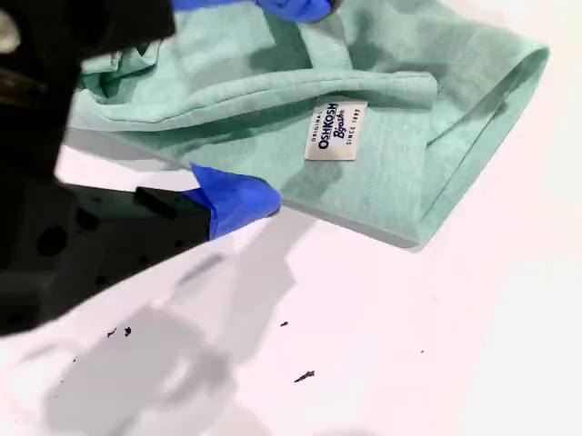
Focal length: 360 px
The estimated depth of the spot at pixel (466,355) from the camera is 9.5cm.
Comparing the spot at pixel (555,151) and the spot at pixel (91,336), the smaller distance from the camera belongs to the spot at pixel (555,151).
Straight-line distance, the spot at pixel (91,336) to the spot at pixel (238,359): 6.2cm.
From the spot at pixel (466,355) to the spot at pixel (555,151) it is 6.5cm.
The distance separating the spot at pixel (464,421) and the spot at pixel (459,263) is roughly 4.1cm.
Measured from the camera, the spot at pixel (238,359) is 11.2cm away.
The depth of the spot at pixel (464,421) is 9.0cm.
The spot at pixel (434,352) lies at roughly 9.7cm from the camera.
